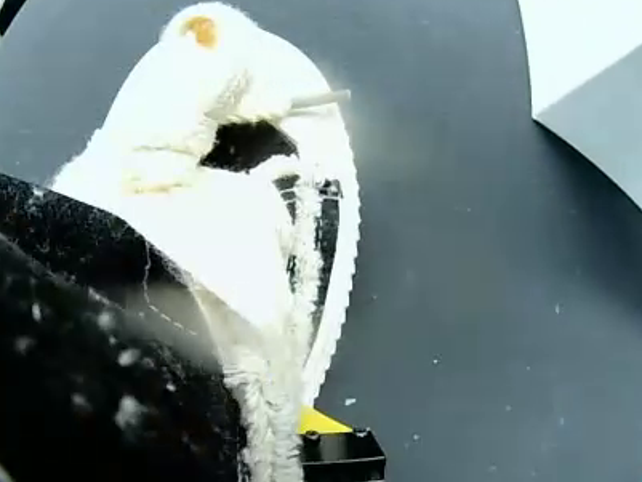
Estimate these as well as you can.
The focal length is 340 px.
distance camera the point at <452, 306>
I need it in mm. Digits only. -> 141
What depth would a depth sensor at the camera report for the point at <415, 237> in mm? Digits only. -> 143
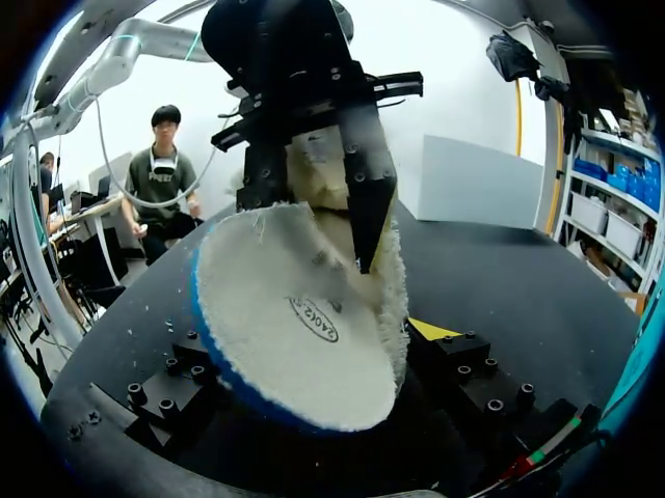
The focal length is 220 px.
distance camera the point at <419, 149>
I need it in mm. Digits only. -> 312
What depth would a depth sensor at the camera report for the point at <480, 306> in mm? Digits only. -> 146
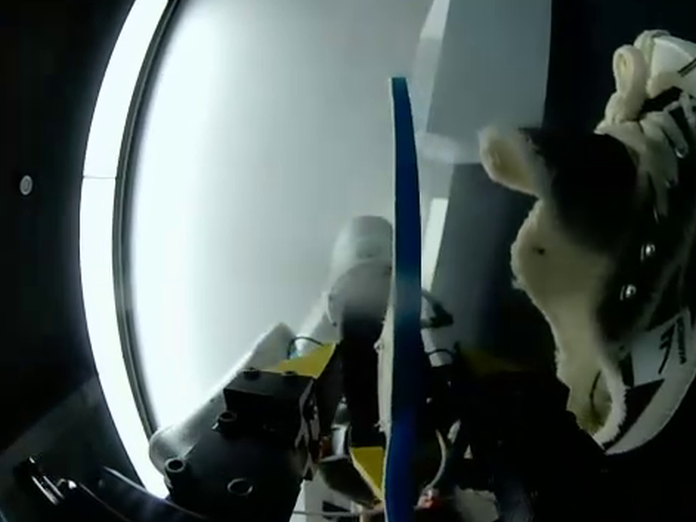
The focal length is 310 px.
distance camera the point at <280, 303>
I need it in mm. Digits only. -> 1690
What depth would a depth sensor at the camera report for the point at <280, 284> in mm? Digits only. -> 1670
